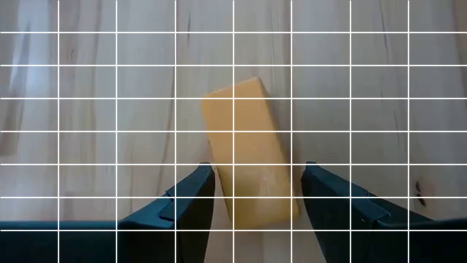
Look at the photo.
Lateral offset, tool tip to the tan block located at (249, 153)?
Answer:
0.4 centimetres left
